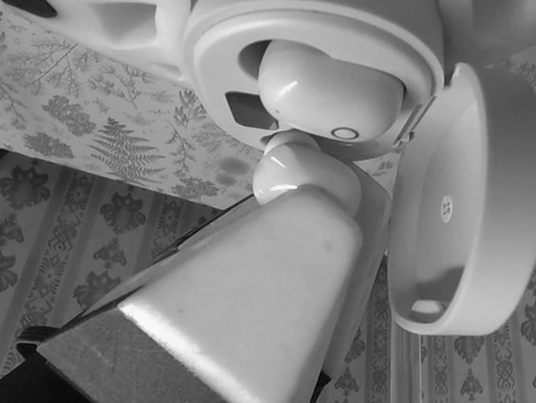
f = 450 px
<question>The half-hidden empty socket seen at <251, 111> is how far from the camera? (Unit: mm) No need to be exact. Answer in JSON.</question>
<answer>{"result_mm": 79}</answer>
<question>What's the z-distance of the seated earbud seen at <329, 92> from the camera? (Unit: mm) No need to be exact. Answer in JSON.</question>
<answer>{"result_mm": 57}</answer>
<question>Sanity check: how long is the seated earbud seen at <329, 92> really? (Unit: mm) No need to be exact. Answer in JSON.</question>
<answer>{"result_mm": 19}</answer>
